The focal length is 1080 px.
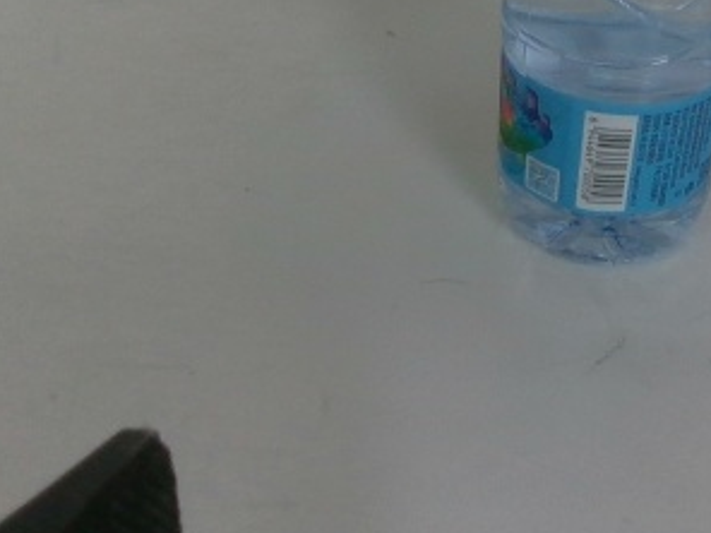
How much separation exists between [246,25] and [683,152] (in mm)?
201

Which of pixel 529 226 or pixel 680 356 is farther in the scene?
pixel 529 226

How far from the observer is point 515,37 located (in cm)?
28.0

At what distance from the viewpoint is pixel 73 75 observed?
39.9 cm

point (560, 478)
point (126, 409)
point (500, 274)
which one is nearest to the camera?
point (560, 478)

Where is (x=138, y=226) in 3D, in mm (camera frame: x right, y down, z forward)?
(-66, -12, 338)

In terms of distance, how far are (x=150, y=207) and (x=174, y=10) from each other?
0.395 feet

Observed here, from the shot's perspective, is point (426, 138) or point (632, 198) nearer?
point (632, 198)

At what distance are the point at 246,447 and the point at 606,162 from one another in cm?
11.8

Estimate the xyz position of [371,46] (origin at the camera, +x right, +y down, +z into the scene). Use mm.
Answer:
(6, -83, 409)

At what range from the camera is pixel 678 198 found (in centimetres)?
29.5

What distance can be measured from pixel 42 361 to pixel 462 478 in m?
0.117

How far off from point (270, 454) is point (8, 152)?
0.156m

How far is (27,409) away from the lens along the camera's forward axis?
0.945ft

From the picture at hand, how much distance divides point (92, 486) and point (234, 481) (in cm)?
16.8

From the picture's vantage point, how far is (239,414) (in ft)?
0.929

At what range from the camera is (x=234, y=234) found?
13.11 inches

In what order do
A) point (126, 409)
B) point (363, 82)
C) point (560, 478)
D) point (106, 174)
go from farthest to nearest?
point (363, 82), point (106, 174), point (126, 409), point (560, 478)

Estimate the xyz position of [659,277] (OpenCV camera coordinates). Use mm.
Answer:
(89, 3, 312)

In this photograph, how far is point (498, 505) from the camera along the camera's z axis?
258 millimetres

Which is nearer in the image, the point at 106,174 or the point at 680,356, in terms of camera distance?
the point at 680,356

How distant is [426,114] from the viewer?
37.5 centimetres

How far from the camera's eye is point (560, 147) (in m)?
0.284
